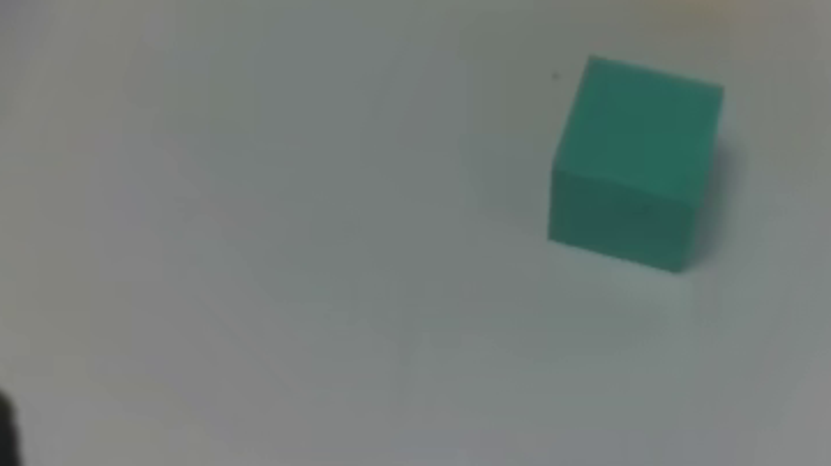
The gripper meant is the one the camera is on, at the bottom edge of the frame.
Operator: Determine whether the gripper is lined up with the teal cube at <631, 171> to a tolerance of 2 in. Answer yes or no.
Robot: No
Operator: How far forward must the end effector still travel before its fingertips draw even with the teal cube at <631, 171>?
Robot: The teal cube at <631, 171> is 24.2 cm ahead.
